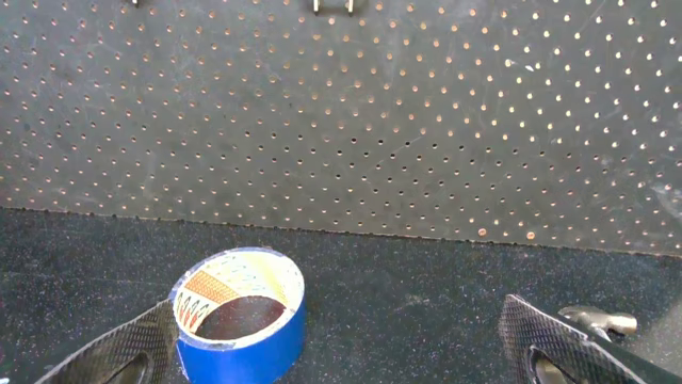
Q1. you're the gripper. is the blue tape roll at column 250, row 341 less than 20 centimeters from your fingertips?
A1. yes

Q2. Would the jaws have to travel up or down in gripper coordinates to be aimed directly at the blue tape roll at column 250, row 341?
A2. down

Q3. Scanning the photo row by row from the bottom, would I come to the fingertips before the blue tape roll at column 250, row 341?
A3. no

